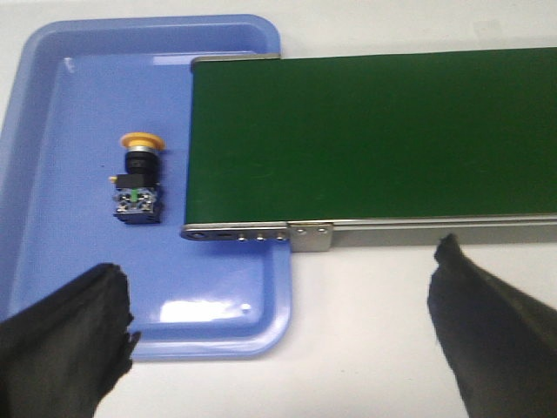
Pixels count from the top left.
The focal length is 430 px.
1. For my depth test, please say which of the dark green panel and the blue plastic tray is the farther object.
blue plastic tray
